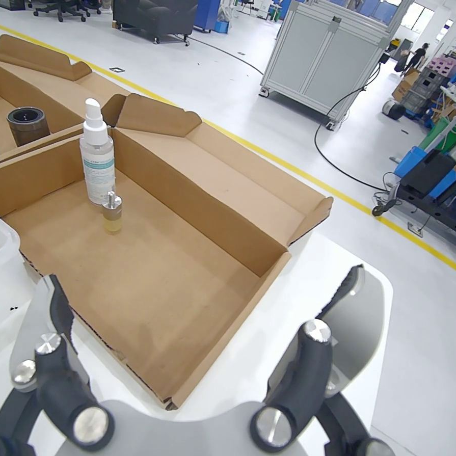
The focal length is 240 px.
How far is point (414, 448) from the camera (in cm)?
82.2
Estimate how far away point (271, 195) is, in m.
0.470
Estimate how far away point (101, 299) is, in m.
0.285
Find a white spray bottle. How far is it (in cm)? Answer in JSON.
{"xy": [96, 144], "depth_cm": 28.9}
